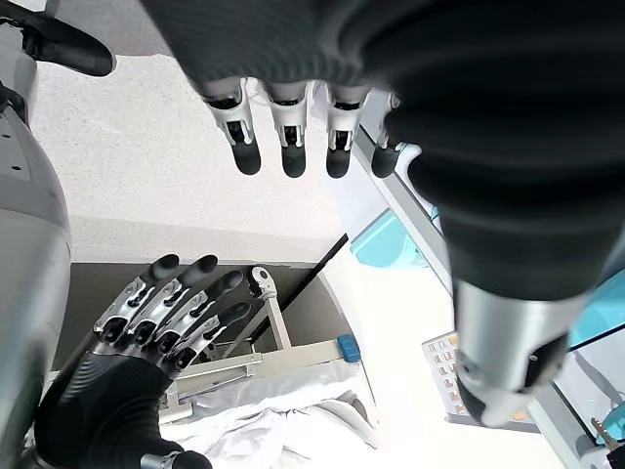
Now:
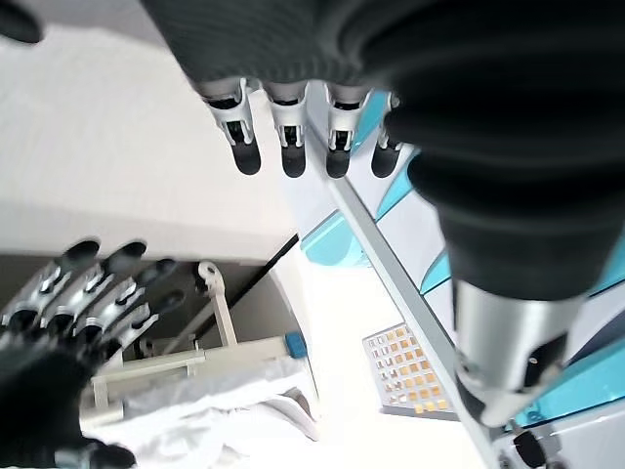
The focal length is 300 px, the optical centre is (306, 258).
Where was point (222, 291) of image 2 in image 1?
[274, 295]
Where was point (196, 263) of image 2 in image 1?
[250, 268]
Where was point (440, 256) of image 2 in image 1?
hidden
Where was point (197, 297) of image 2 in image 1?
[252, 301]
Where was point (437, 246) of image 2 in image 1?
hidden
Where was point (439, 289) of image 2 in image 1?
hidden
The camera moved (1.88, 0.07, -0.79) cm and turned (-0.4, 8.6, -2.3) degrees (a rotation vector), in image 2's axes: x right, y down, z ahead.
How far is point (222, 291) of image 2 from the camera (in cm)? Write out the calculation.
Match in image 1: (274, 295)
Lens distortion: small
Corrected for the turn = (274, 295) rotated by (0.4, -8.6, 2.3) degrees = (226, 292)
Shift in x = 226 - 222 = 4 px, too small to triangulate
Depth by eye ≈ 133.1 cm
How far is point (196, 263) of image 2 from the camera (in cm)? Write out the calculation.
Match in image 1: (250, 268)
Lens distortion: small
Corrected for the turn = (250, 268) rotated by (0.4, -8.6, 2.3) degrees = (201, 263)
Shift in x = 201 - 196 = 5 px, too small to triangulate
Depth by eye ≈ 127.8 cm
